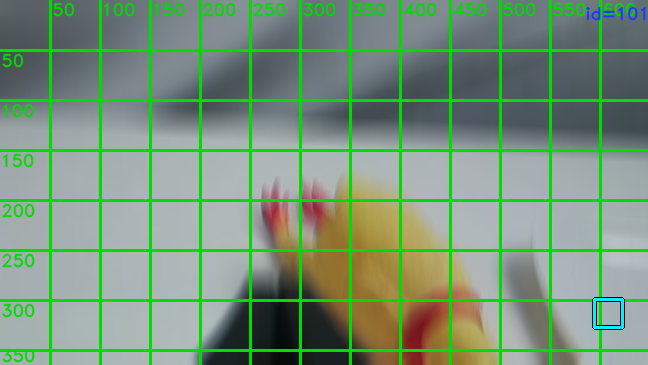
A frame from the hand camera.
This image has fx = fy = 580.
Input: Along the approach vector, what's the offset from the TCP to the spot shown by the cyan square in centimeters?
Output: 25.1
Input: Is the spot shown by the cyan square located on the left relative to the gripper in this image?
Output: No
